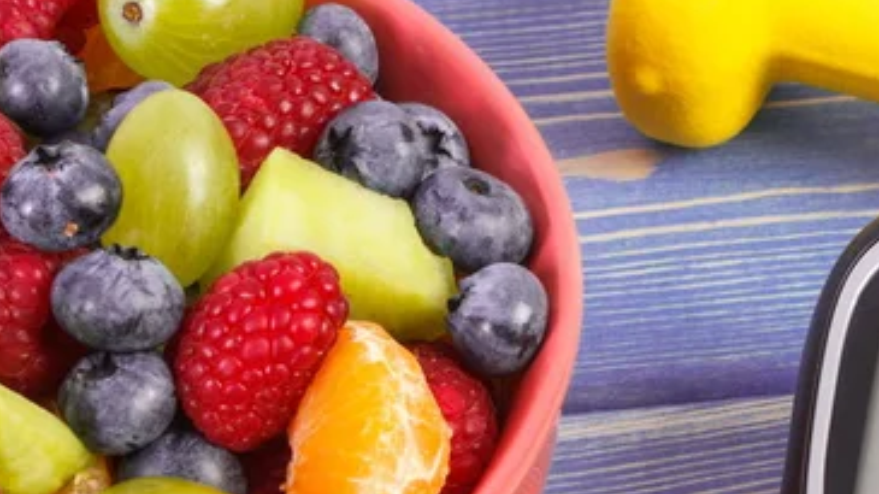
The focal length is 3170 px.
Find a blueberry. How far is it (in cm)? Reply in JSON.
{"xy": [116, 300], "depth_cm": 37.0}
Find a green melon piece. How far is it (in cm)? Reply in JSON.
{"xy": [345, 244], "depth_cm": 39.0}
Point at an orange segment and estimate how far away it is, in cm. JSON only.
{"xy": [360, 463], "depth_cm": 36.7}
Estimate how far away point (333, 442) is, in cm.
36.9
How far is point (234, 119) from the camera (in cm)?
39.9
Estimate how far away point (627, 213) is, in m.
0.47
